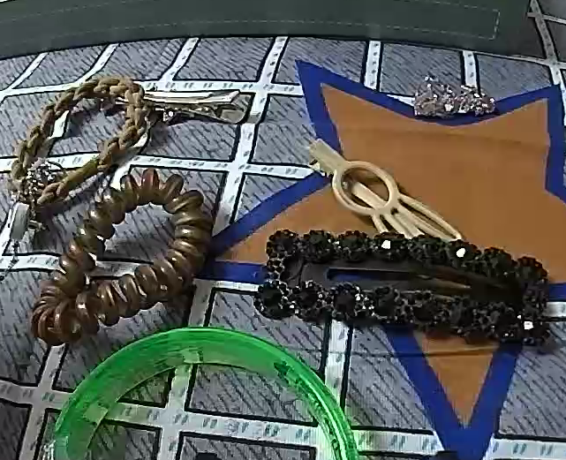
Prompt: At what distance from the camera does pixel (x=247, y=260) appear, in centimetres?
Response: Depth: 15.7 cm.

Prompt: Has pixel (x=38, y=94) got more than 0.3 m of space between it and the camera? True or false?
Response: False

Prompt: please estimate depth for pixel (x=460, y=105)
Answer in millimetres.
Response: Maybe 192 mm.

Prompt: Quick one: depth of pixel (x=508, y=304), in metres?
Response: That's 0.137 m.

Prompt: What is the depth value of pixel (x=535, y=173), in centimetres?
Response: Roughly 17.1 cm from the viewpoint.

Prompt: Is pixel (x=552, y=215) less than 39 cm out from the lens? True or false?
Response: True

